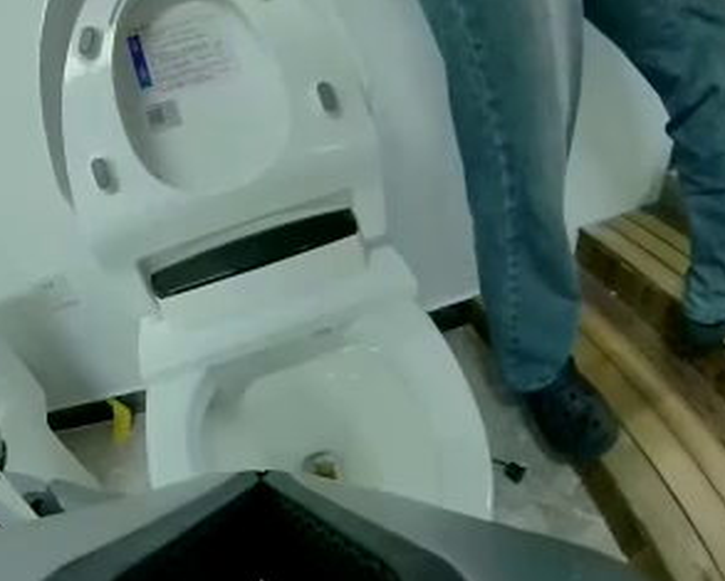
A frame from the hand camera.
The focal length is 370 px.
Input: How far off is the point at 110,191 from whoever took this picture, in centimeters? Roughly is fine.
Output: Estimated at 37cm.
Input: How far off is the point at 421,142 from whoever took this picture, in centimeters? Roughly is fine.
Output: Estimated at 70cm.
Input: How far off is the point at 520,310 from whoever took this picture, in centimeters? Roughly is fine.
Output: Estimated at 59cm.
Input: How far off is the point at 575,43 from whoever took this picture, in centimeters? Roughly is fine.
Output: Estimated at 37cm.
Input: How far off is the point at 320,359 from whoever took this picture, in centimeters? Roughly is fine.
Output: Estimated at 60cm.
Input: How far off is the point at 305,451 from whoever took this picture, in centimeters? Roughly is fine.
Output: Estimated at 60cm.
